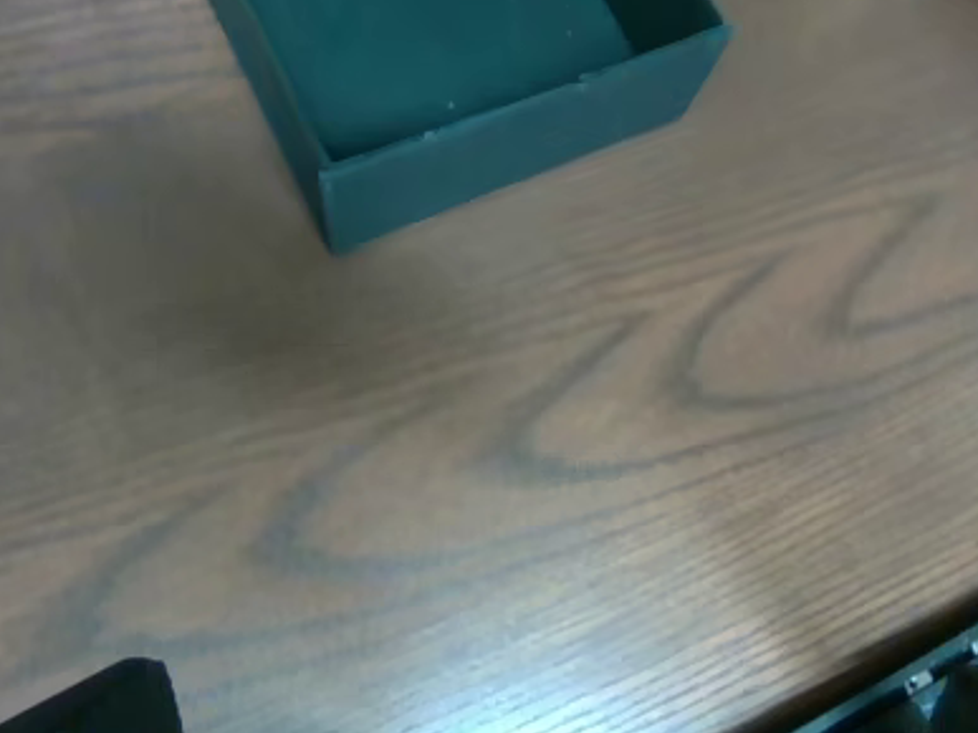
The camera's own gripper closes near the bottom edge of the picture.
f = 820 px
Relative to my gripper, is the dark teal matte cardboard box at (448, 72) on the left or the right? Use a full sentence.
Aligning the TCP with the dark teal matte cardboard box at (448, 72) requires a shift to the left.
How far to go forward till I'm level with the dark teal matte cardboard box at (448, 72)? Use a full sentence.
The dark teal matte cardboard box at (448, 72) lies ahead of the gripper tips, along the gripper axis, by 39.2 centimeters.
